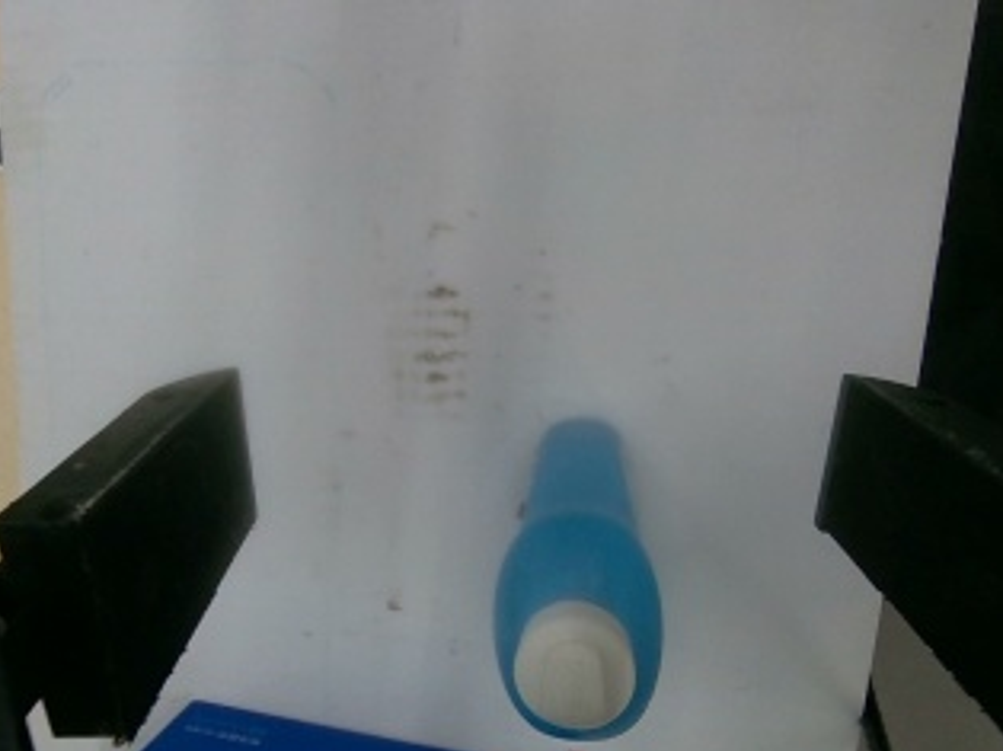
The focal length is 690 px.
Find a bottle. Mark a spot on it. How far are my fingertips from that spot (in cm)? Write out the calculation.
Where the fingertips would meet: pixel (529, 423), depth ≈ 11.2 cm
Bottle: pixel (579, 576), depth ≈ 19.8 cm
Forward = object depth - fingertip depth = 19.8 - 11.2 = 8.6 cm
Right of the fingertips ≈ 2.3 cm
Down from the fingertips ≈ 4.9 cm
Distance = √(forward² + right² + down²) = √(8.6² + 2.3² + 4.9²) = 10.2 cm
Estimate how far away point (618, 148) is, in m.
0.339
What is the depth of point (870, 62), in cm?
31.5
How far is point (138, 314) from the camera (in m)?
0.399
